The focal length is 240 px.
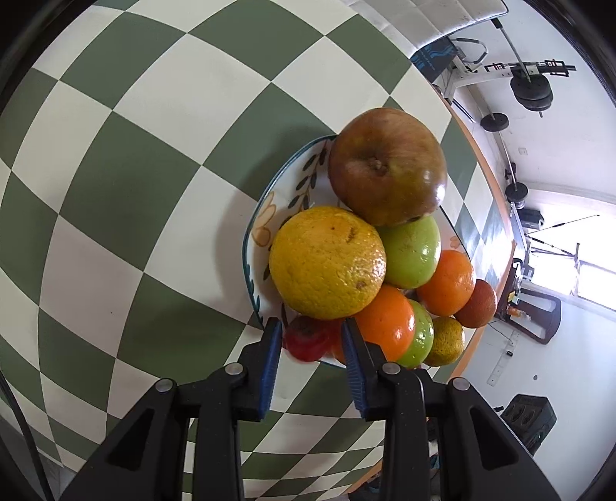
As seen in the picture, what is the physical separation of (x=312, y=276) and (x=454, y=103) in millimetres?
1936

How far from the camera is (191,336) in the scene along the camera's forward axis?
14.3cm

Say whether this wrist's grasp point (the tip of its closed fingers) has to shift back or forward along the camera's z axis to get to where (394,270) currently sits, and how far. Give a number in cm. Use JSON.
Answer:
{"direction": "forward", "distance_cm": 2.2}

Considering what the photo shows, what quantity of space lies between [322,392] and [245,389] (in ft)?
0.556

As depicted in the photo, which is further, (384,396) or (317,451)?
(317,451)

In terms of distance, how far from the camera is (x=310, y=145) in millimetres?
139

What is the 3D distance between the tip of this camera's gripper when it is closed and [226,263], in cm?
6.4

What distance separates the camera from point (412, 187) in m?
0.102

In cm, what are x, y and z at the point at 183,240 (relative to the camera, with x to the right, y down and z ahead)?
(-7.7, -1.3, 12.9)

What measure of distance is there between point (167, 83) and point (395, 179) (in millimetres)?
151

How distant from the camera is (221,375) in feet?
0.224

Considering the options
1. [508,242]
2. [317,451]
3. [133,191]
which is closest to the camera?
[133,191]

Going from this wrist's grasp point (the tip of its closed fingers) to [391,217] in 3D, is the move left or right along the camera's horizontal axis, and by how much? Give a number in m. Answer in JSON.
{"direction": "right", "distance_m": 0.043}

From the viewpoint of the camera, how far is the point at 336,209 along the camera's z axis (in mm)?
121

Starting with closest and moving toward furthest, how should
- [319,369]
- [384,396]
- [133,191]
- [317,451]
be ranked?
[384,396], [133,191], [319,369], [317,451]

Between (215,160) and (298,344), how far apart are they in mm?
119

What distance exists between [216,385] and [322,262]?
0.068 meters

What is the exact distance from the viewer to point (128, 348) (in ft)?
0.403

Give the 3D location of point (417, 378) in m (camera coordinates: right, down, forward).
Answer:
(0.035, 0.038, 0.064)

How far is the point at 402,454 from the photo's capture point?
38mm

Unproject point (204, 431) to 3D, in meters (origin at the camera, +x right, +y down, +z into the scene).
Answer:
(-0.027, 0.043, 0.044)

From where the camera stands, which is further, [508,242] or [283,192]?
[508,242]

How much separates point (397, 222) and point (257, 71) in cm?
13.6

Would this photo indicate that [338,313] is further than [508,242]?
No

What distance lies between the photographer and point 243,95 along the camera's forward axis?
0.121 metres

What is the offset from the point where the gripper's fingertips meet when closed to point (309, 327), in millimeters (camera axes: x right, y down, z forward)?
(0, 3, 0)

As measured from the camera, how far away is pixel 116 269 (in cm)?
11.2
